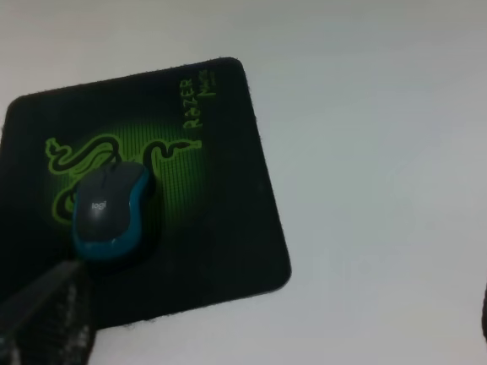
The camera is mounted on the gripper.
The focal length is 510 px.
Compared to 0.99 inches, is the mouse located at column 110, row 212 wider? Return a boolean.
True

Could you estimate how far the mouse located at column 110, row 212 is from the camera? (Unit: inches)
15.5 inches.

